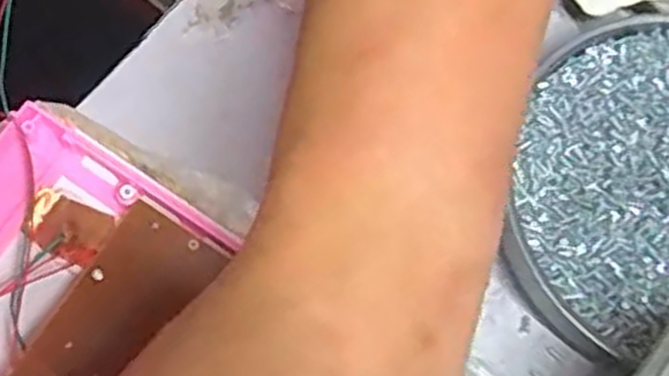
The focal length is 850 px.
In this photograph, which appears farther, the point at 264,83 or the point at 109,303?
the point at 264,83

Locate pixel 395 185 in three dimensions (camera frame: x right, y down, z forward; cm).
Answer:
(1.3, -0.1, 19.5)

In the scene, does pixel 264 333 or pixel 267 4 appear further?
pixel 267 4

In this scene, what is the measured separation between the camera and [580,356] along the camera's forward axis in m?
0.323

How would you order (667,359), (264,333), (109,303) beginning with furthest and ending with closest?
(667,359)
(109,303)
(264,333)

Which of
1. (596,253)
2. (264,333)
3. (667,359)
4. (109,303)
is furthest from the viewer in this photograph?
(596,253)

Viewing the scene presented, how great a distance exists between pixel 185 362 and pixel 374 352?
0.136ft

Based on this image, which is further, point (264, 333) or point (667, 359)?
point (667, 359)

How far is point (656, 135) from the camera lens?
13.73 inches

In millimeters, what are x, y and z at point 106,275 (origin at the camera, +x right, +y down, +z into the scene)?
(-72, 28, 259)

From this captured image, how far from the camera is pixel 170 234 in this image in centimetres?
26.7

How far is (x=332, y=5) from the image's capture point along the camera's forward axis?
20.7 cm

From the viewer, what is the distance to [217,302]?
19.1 cm

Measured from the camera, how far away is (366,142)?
19.5 cm

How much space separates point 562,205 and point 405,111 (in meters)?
0.157

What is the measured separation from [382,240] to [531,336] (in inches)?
5.82

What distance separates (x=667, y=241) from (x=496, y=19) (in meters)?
0.157

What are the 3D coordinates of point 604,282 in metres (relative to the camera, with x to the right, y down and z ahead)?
(0.093, 0.033, 0.322)

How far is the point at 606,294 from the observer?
0.320 meters

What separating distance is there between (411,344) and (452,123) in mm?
51

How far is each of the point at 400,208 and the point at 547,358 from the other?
0.496 ft

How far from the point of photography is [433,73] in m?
0.198

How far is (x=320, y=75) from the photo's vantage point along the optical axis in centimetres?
20.2
